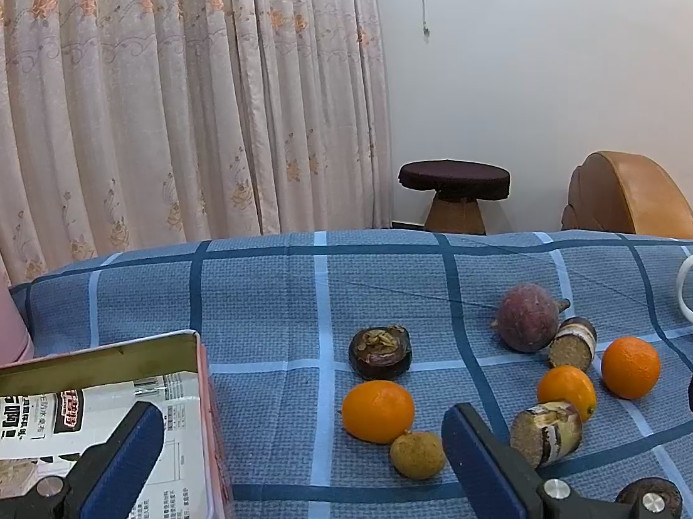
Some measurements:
Q: Counting the purple fruit at (524, 323) and the orange at (378, 410), how many lie further left in the image than the orange at (378, 410): none or one?
A: none
Q: If a robot sorting these two by position mixed up its rule and ordered them right-to-left instead of left-to-right, which comes first, the orange at (378, 410) or the purple fruit at (524, 323)?
A: the purple fruit
